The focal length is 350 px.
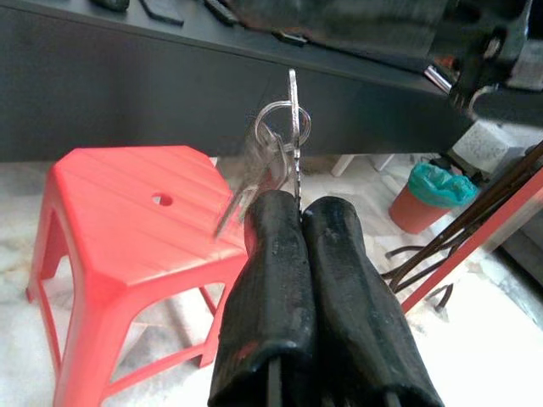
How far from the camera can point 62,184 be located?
1.622 feet

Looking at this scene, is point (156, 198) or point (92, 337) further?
point (156, 198)

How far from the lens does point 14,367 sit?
672 mm

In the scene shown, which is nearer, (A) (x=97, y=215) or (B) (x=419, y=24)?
(B) (x=419, y=24)

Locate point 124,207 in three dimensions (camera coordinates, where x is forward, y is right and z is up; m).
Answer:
(0.509, -0.224, -0.007)

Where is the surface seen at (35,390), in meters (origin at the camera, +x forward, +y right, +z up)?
(0.660, -0.465, -0.366)

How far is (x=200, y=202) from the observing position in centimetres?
57.5

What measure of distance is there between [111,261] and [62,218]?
0.11 m

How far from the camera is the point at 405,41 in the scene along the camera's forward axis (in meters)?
0.10

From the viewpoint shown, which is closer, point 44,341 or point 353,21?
point 353,21

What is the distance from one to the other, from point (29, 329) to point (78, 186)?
43.7 cm

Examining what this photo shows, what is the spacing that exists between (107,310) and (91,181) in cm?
21.0

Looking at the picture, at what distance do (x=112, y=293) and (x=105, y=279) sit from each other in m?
0.02

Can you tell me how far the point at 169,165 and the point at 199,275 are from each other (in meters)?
0.23

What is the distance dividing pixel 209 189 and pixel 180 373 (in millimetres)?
468

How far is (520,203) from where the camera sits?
51.5 cm

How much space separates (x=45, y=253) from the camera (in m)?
0.60

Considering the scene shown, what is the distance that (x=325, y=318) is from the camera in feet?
0.20

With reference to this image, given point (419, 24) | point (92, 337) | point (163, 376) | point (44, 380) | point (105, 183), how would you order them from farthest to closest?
point (163, 376)
point (44, 380)
point (105, 183)
point (92, 337)
point (419, 24)

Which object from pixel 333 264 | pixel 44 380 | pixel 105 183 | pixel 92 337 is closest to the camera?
pixel 333 264

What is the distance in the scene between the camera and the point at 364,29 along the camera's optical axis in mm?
99

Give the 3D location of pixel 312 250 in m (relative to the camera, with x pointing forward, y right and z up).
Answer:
(0.074, 0.008, -0.010)

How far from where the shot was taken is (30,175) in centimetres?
99.1
